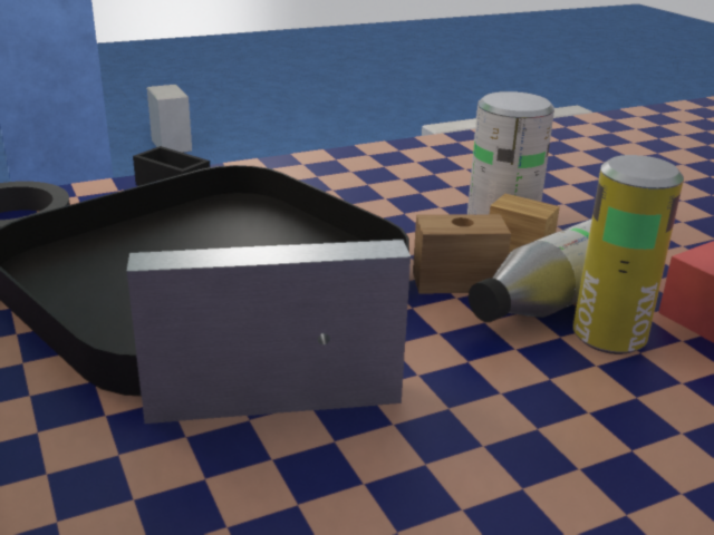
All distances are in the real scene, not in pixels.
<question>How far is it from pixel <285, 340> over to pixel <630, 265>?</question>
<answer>9.4 in</answer>
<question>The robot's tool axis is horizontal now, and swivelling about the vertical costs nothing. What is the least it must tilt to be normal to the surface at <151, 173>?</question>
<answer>0°</answer>
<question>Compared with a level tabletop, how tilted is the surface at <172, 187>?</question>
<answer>90°</answer>
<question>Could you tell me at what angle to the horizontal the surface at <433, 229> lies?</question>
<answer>2°</answer>
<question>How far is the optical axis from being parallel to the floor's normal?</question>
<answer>62°</answer>
